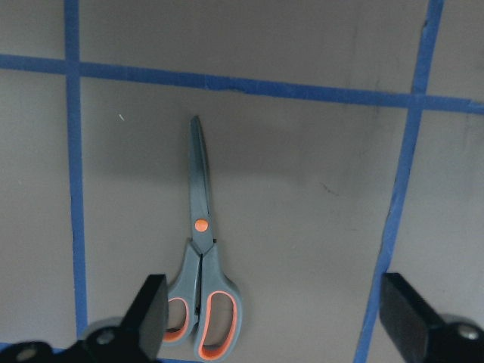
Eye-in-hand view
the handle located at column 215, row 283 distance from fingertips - 12 centimeters
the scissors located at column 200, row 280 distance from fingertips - 13 centimeters
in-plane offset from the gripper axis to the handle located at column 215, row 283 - left: 3 centimeters, down: 3 centimeters
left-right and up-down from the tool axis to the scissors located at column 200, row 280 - left: 5 centimeters, down: 3 centimeters
